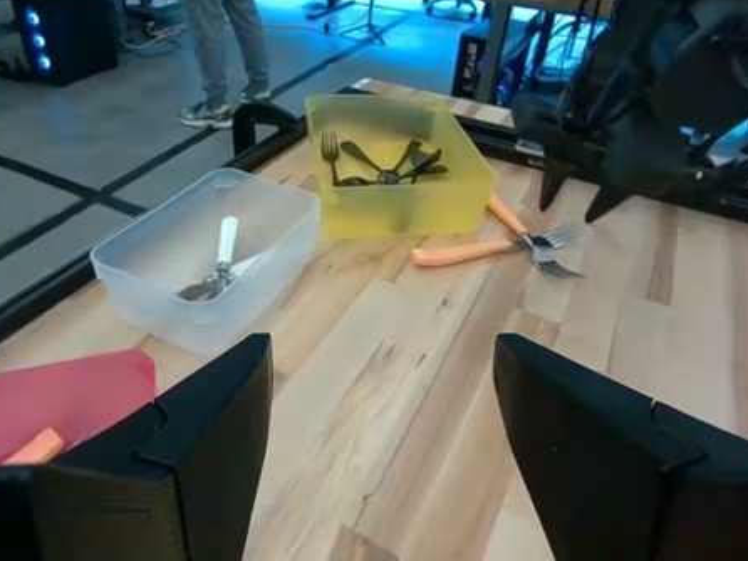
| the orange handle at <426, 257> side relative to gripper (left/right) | right |
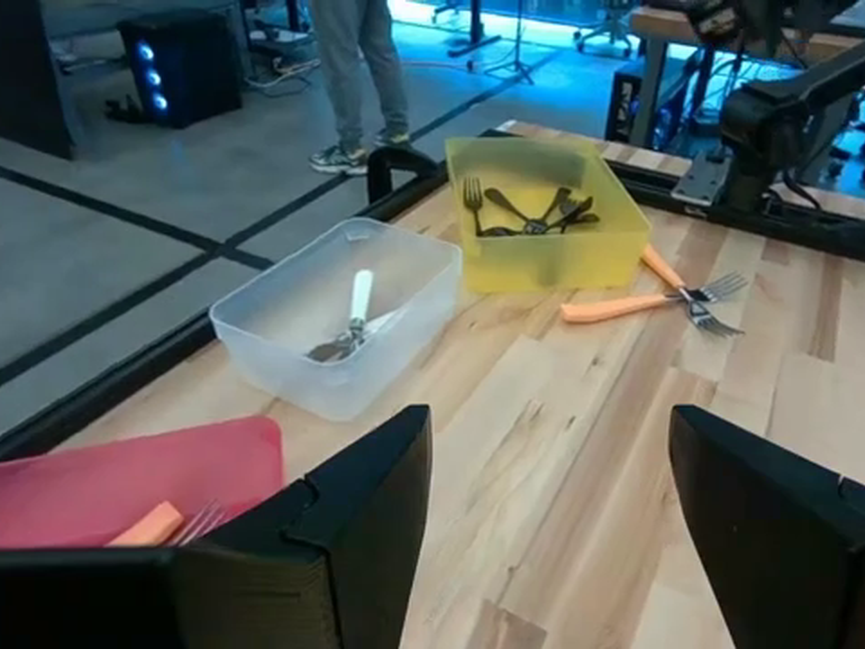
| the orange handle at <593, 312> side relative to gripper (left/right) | right |
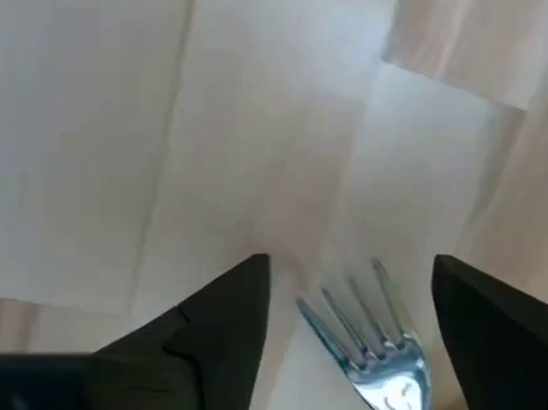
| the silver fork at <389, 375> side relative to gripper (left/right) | right |
